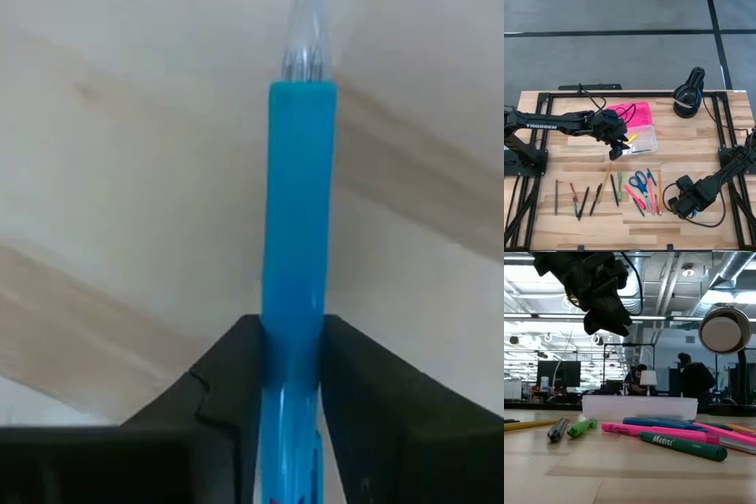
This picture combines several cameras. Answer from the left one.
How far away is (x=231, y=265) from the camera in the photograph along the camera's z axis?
0.389ft

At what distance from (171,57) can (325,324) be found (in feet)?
0.229

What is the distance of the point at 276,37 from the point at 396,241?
0.057m

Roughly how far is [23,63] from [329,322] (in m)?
0.093

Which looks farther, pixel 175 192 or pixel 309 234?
pixel 175 192

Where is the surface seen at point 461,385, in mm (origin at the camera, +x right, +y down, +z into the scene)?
(58, 37, 127)

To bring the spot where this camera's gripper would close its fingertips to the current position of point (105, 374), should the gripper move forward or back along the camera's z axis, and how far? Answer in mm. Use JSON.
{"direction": "forward", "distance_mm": 19}

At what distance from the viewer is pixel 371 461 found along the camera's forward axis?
7.0 centimetres

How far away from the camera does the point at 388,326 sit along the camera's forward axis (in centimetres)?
12.2

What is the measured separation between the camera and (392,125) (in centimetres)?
10.8

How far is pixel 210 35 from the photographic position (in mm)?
103

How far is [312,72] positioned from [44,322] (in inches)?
3.76

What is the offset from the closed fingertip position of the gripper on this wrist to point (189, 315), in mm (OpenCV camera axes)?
(-25, -2, 14)

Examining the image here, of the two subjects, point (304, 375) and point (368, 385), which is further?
point (304, 375)

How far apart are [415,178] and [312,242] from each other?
36mm

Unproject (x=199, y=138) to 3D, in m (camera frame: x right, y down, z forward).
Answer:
(-0.013, -0.027, 0.110)

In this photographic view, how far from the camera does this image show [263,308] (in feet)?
0.318

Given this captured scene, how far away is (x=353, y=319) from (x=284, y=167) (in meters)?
0.051

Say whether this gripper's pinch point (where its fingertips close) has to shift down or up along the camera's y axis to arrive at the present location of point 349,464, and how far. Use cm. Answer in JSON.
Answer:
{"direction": "down", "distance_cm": 1.8}

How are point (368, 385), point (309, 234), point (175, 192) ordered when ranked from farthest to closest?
point (175, 192), point (309, 234), point (368, 385)

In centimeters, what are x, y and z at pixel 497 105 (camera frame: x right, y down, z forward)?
(5.7, -3.4, 10.6)

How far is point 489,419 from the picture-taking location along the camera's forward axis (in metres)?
0.061

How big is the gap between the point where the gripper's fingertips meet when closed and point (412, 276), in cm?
3.6

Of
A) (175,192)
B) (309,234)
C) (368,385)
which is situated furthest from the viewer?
(175,192)

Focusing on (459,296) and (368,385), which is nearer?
(368,385)

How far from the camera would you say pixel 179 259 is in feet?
0.388

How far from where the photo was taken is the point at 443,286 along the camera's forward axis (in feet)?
0.389
